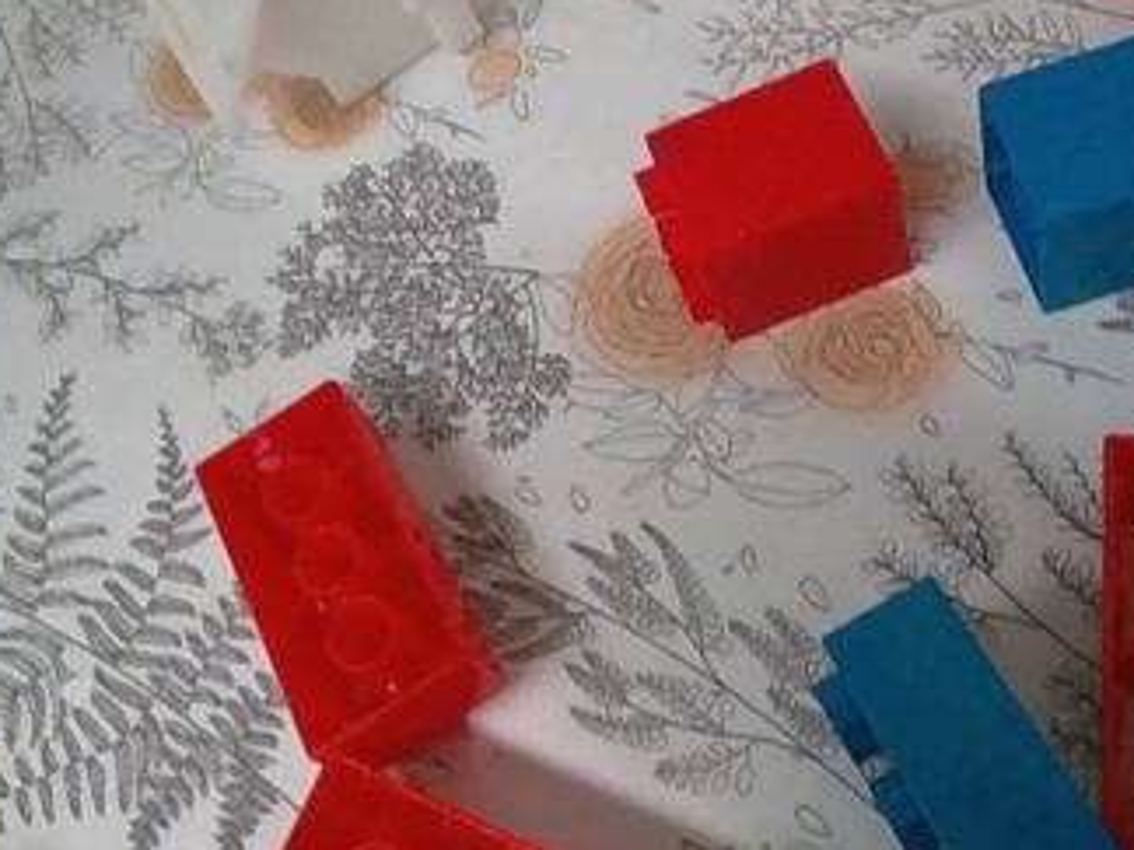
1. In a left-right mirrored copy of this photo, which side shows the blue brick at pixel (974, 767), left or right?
Left.
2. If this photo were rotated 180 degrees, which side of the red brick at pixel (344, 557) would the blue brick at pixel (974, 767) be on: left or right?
Left.
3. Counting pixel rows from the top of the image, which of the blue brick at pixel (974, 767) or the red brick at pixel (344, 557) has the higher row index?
The blue brick.
